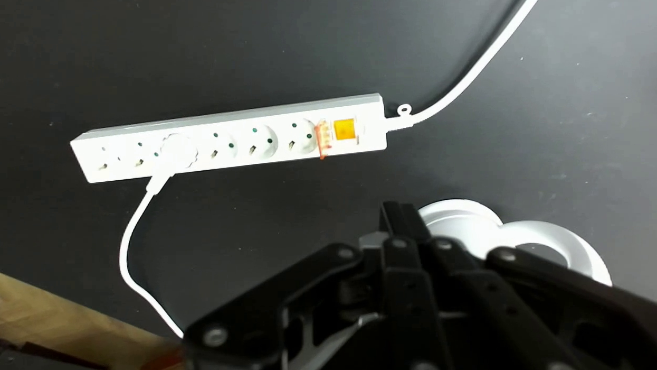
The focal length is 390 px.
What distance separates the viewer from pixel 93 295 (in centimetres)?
54.6

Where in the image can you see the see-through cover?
(323, 139)

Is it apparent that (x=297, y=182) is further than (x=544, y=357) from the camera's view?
Yes

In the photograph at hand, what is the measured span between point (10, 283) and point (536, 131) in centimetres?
193.3

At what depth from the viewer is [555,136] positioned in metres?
0.416

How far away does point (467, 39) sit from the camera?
14.88 inches

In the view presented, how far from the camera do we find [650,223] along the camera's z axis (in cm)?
46.3

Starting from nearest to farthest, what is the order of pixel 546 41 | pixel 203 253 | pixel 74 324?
pixel 546 41 → pixel 203 253 → pixel 74 324

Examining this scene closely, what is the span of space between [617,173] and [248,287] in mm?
469

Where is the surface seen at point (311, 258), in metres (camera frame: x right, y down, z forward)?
(-0.005, 0.023, 0.118)

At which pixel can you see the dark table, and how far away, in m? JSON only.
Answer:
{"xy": [307, 204], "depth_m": 0.467}

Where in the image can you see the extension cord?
(238,139)

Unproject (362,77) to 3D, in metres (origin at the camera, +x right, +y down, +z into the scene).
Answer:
(0.035, -0.111, 0.399)

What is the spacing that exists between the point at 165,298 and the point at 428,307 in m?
0.536

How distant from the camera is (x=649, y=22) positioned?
363 mm

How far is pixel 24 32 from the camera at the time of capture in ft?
1.274

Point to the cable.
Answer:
(481,62)

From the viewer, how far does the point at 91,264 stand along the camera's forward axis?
0.521 meters

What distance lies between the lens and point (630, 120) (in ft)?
1.329

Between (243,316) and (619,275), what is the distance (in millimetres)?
575

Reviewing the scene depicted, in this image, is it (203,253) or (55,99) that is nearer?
(55,99)
